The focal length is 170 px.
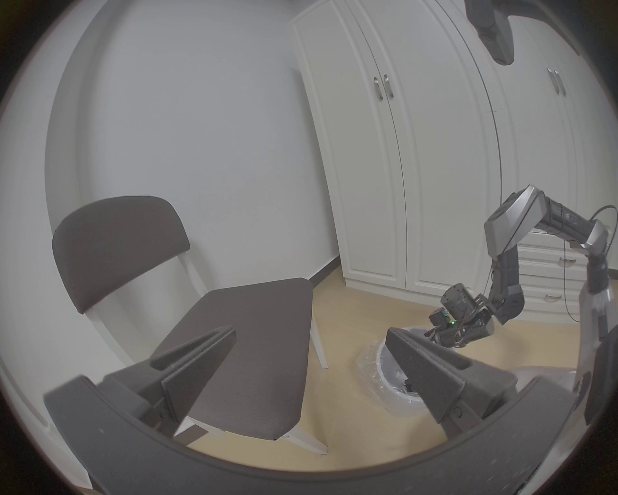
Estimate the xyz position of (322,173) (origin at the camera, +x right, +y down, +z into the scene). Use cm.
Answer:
(10.0, -54.1, 114.2)

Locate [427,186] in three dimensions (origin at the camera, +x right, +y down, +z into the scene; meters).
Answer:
(0.477, -0.249, 0.558)

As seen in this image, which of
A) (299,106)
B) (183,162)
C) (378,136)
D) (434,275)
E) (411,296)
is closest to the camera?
(183,162)

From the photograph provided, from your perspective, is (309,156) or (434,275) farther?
(309,156)

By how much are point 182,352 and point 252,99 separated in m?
1.07

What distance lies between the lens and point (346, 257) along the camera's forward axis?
3.288ft

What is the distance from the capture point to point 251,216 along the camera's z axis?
78.2cm

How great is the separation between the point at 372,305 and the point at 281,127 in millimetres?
1157

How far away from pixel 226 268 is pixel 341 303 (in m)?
0.67

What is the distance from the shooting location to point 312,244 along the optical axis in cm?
113.1

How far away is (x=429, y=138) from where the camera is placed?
1.546ft

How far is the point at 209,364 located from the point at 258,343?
245mm

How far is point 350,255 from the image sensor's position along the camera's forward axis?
973mm

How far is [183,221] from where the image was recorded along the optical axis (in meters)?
0.56

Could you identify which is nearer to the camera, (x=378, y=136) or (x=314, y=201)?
(x=378, y=136)

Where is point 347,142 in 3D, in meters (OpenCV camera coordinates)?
(0.181, -0.501, 0.695)

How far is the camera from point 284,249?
0.95 meters

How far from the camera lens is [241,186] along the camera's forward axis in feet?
2.38

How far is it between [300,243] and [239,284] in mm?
451

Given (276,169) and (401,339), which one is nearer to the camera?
(401,339)

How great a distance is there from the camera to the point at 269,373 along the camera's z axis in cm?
21.3

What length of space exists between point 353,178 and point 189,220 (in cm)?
75.8

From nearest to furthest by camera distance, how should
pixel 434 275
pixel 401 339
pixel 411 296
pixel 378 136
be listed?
pixel 401 339
pixel 378 136
pixel 434 275
pixel 411 296
